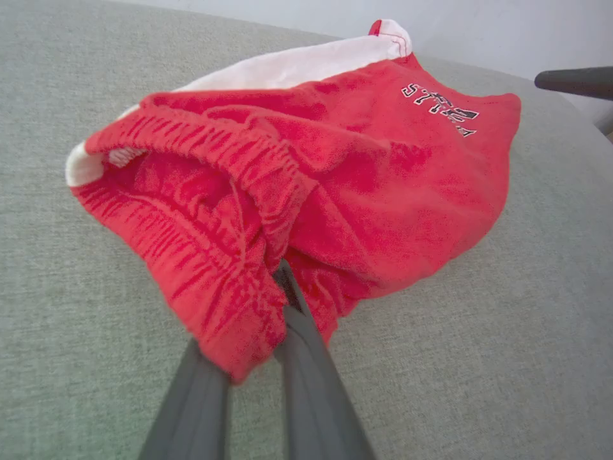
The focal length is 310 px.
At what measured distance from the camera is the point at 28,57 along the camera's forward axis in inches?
6.35

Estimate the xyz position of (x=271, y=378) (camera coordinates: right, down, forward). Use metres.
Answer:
(-0.013, 0.057, 0.121)

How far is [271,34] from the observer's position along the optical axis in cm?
28.5

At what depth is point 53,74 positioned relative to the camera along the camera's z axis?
16.0 centimetres

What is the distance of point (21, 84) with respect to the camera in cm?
14.8

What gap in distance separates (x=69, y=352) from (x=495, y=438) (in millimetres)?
181

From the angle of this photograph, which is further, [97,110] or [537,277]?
[537,277]

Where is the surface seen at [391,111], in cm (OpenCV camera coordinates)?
(5.8, -8.2, 22.5)

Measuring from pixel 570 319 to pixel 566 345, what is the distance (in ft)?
0.07

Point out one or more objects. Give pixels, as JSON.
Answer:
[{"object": "gathered waistband", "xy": [218, 153]}]

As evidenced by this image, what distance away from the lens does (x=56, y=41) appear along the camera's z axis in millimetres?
179

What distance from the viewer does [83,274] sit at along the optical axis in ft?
0.37

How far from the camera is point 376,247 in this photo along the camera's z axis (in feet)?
0.46

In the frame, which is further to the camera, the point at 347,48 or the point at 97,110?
the point at 347,48

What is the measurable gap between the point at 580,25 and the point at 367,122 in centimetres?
63.7

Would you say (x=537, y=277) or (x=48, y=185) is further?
(x=537, y=277)

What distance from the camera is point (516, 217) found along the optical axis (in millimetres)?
237

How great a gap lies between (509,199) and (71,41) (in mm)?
323
